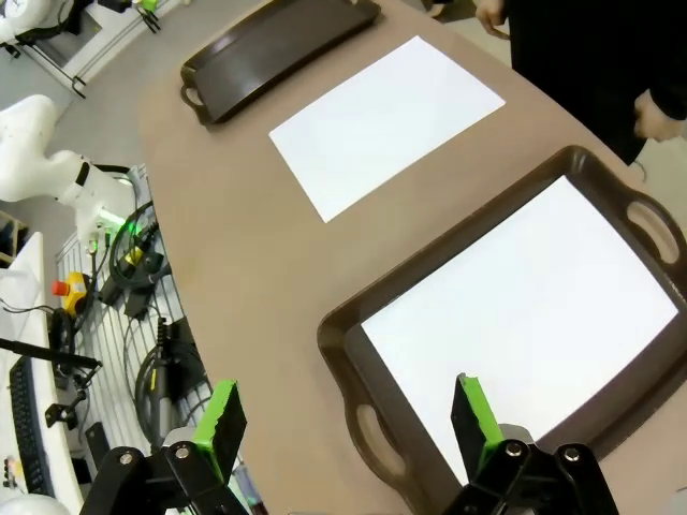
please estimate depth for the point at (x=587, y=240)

~373 mm

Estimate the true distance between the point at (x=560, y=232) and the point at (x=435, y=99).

~262 mm

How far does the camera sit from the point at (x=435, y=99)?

~511 mm

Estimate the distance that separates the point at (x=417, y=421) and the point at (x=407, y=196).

~265 mm

